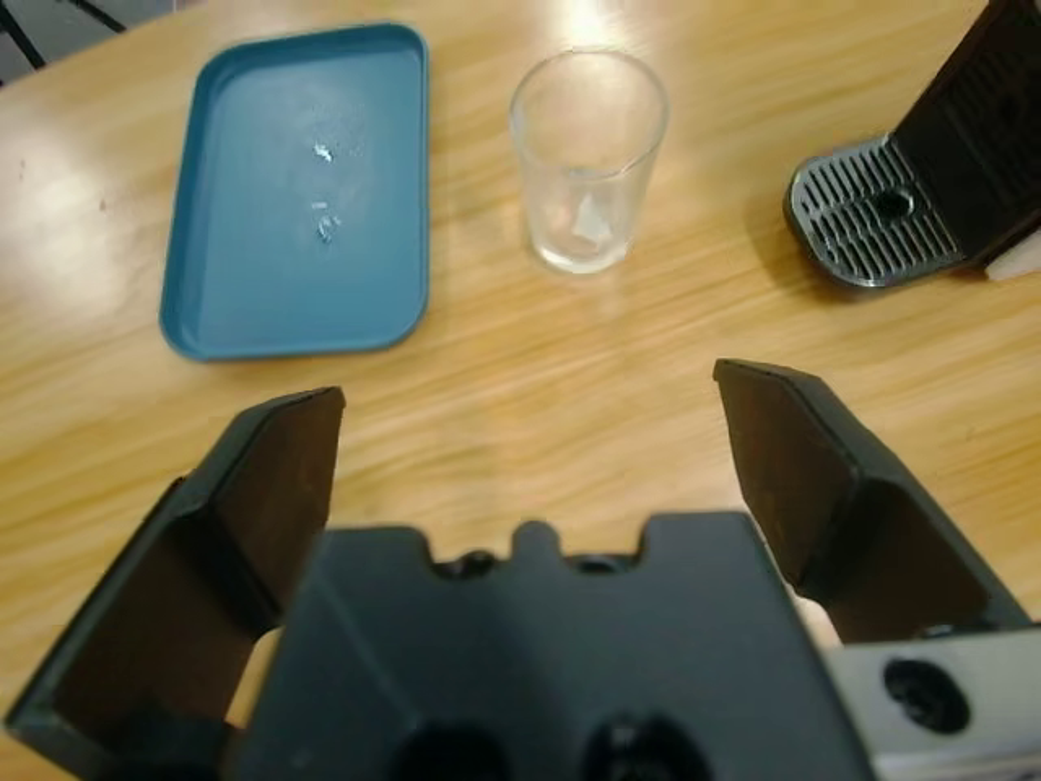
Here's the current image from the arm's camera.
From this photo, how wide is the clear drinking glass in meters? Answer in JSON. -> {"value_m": 0.061}
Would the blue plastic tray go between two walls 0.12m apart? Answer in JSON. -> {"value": false}
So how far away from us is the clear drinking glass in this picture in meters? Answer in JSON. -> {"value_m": 0.275}
